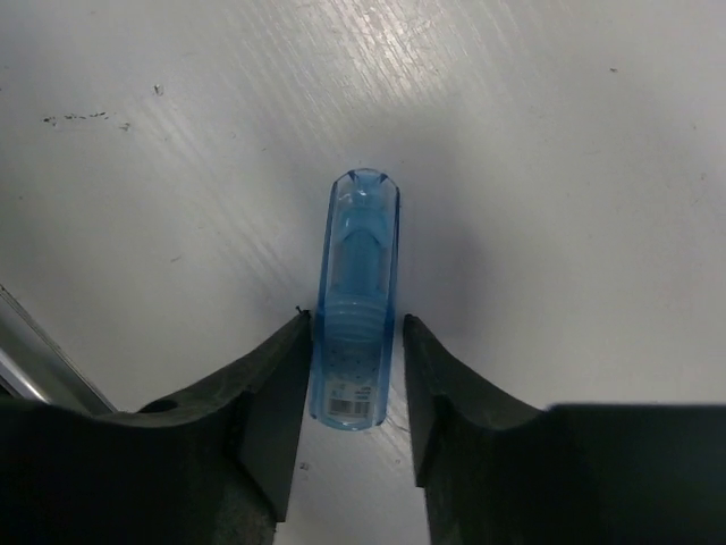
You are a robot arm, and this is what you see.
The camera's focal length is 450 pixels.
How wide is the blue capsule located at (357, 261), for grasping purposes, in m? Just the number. 0.02
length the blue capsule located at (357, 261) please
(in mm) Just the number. 83
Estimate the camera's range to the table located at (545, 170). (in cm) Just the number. 13
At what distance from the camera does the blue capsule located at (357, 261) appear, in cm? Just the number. 13
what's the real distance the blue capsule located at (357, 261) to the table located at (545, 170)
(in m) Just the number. 0.06
